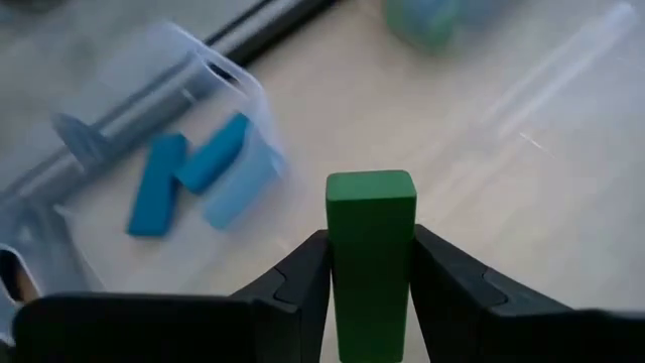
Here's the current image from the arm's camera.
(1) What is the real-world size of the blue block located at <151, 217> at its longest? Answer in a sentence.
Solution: The true length of the blue block located at <151, 217>, not its pixel size, is 0.088 meters.
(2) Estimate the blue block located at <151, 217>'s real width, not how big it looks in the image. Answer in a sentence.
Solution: To grasp the blue block located at <151, 217>, the gripper must open about 0.030 meters.
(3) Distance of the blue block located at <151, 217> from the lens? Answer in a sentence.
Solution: Seen from the camera, the blue block located at <151, 217> lies at a depth of 0.252 meters.
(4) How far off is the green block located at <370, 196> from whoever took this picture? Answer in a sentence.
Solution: The green block located at <370, 196> lies at roughly 0.086 meters from the camera.
